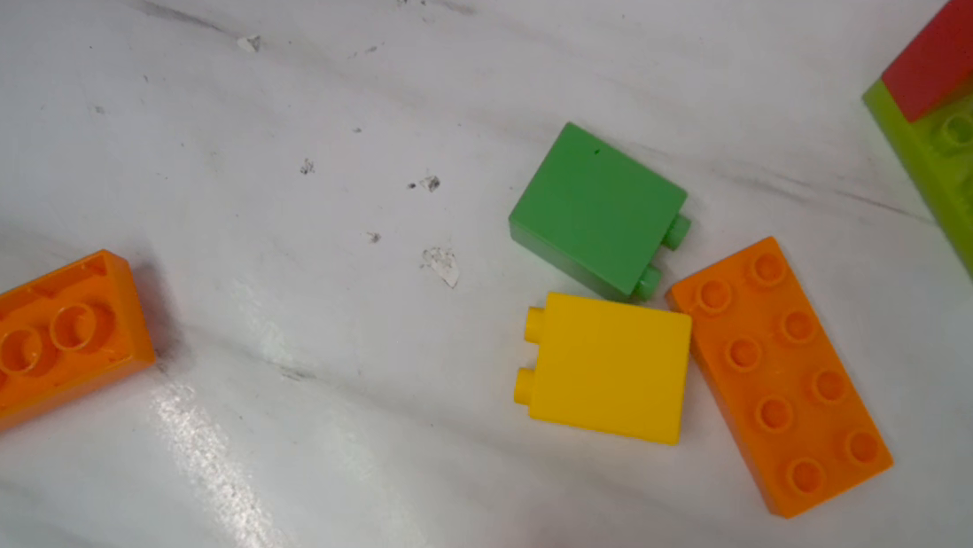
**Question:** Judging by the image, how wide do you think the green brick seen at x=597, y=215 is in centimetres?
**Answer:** 4 cm

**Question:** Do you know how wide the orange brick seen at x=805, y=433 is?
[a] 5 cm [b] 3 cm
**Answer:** [b]

